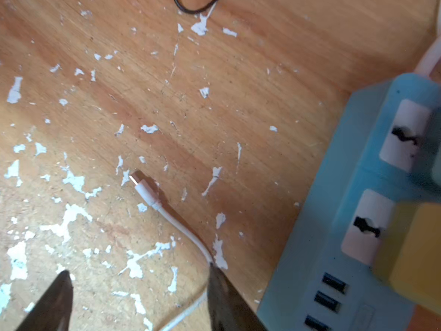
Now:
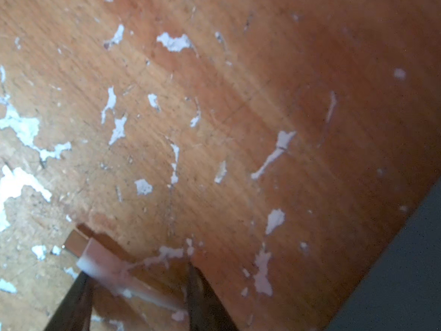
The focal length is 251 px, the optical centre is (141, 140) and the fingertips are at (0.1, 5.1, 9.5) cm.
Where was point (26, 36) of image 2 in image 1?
[76, 135]
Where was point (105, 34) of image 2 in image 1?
[114, 129]
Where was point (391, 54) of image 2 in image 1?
[265, 119]
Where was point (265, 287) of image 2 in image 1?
[222, 263]
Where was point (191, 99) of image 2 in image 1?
[162, 156]
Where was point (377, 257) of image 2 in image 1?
[288, 237]
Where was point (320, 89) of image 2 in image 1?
[230, 142]
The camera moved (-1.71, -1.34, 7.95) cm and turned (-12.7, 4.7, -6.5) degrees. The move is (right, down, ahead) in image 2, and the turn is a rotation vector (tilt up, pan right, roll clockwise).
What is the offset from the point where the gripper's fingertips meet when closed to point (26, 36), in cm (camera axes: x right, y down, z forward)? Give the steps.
Match in image 1: (76, 135)
Lens distortion: small, but non-square pixels can throw off triangulation
Depth by eye ≈ 8.8 cm
Right of the camera ≈ -4.0 cm
Down from the camera ≈ -3.4 cm
Offset = (right, down, depth) - fingertips = (-4.0, -3.4, 8.8) - (0.1, 5.1, 9.5) = (-4.1, -8.5, -0.7) cm
Between the fingers? no
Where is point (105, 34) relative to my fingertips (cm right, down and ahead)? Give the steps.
Match in image 1: (114, 129)
Lens distortion: small, but non-square pixels can throw off triangulation
Depth by eye ≈ 8.8 cm
Right of the camera ≈ -1.3 cm
Down from the camera ≈ -3.5 cm
Offset = (right, down, depth) - fingertips = (-1.3, -3.5, 8.8) - (0.1, 5.1, 9.5) = (-1.4, -8.6, -0.7) cm
Between the fingers? no
